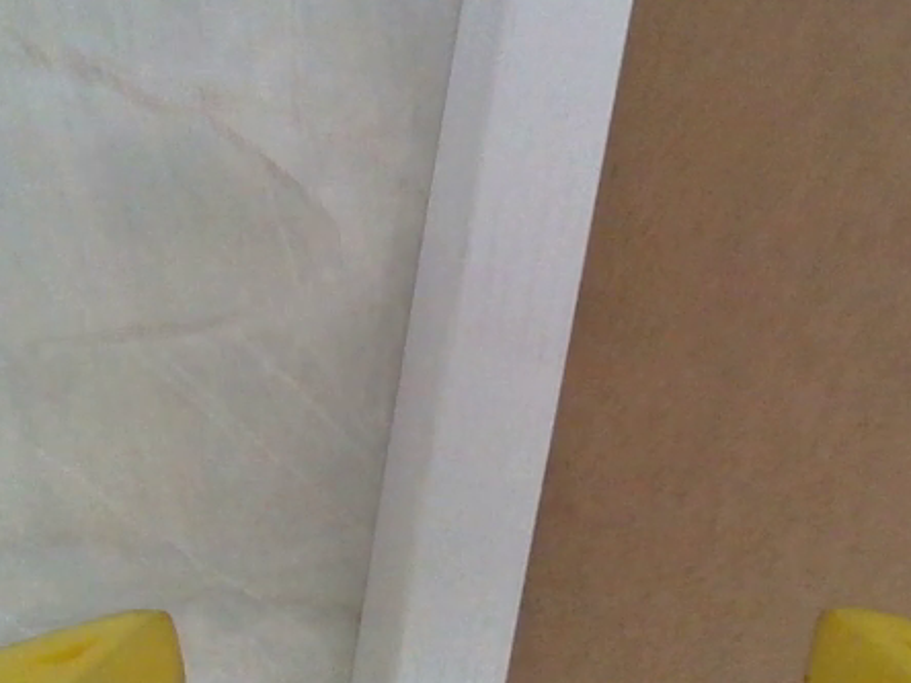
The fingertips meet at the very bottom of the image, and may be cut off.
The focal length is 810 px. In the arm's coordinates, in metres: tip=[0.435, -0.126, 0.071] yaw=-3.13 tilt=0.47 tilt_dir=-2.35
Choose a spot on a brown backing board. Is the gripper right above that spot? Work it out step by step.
Brown backing board: pixel (862, 378)
Spot straight below the gripper: (436, 574)
Gap right in the picture ≈ 0.100 m
Gap up in the picture ≈ 0.019 m
Picture right, in the arm's axes = (cos(yaw), sin(yaw)) = (cos(-3.13), sin(-3.13)) = (-1.000, -0.012)
Picture up, in the arm's axes = (-sin(yaw), cos(yaw)) = (0.012, -1.000)
Move = gap right × picture right + gap up × picture up = 0.100 × (-1.000, -0.012) + 0.019 × (0.012, -1.000) = (-0.100, -0.020) m
Goal = tip + move = (0.435, -0.126) + (-0.100, -0.020) = (0.335, -0.146) m
Distance to move = √((-0.100)² + (-0.020)²) = 0.102 m
Lined up (within 0.02 m)? 0.102 ≥ 0.02, so no
